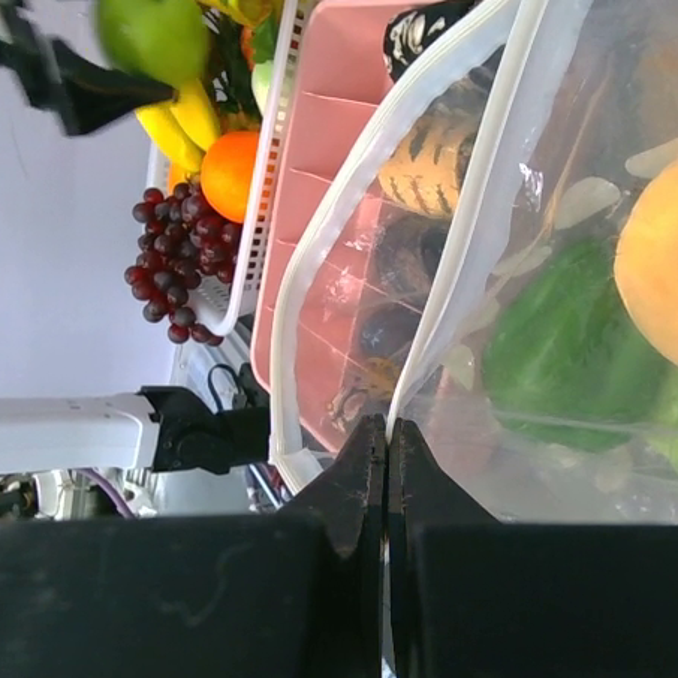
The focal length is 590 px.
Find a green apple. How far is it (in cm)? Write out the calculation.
Position in the image: (154, 38)
Edge pixels: (101, 43), (208, 43)
Size in pixels = 208 - 101 = 107 px
Actual size ~ 7.7 cm
Distance = focal length * actual size / size in pixels = 590 * 7.7 / 107 = 42.5 cm
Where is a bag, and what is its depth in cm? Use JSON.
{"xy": [620, 347], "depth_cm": 26.0}
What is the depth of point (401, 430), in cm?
12.6
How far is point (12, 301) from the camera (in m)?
0.712
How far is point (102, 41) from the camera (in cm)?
42.7
